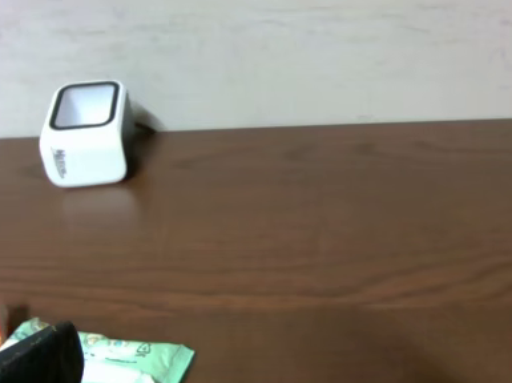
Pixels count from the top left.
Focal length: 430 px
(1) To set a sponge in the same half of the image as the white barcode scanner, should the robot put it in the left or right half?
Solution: Left
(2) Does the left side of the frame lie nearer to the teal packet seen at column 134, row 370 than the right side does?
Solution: Yes
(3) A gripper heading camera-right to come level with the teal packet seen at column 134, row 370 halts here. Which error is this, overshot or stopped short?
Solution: Overshot
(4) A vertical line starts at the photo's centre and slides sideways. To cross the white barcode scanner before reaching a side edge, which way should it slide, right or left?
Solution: Left
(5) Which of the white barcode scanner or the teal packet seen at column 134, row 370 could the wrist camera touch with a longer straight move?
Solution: The white barcode scanner
